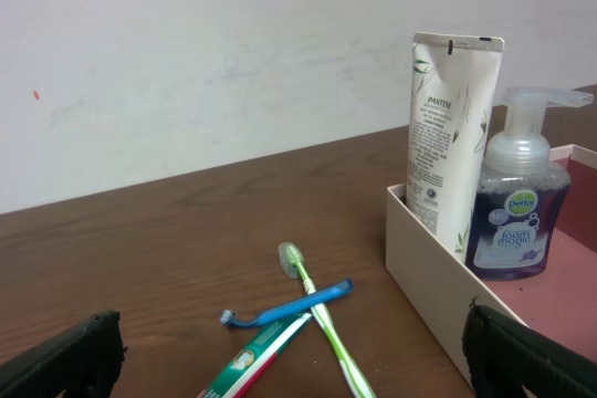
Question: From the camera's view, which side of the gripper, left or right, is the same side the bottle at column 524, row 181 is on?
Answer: right

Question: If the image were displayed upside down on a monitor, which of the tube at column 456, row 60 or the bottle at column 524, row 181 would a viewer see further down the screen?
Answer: the tube

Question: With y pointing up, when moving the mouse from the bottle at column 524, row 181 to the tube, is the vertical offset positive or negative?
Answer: positive

